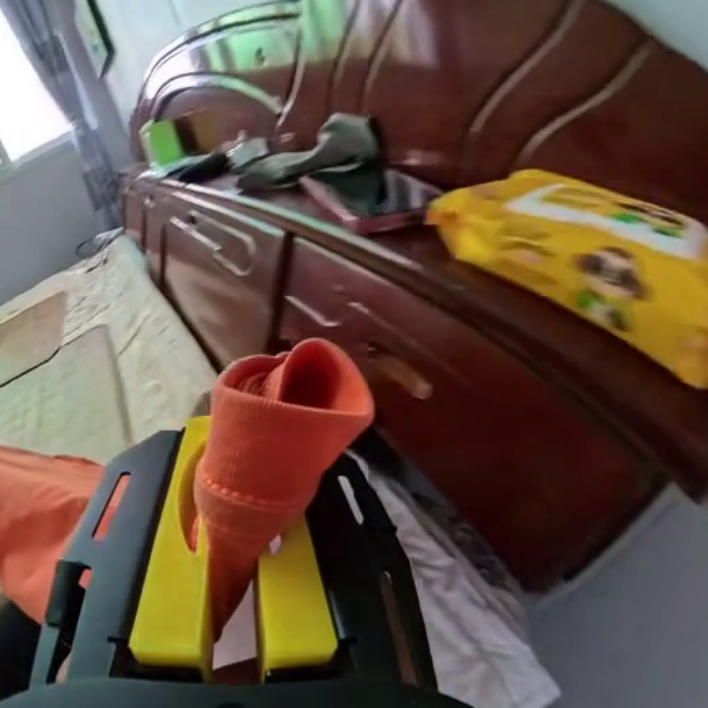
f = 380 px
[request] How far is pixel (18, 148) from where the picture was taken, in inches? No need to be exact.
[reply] 64
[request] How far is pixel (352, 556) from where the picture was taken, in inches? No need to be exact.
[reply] 3
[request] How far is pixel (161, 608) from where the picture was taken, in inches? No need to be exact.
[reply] 2
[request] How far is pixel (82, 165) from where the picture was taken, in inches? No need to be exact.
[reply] 73
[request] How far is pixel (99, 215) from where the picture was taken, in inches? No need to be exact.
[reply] 80
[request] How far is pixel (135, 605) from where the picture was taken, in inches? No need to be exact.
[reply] 2
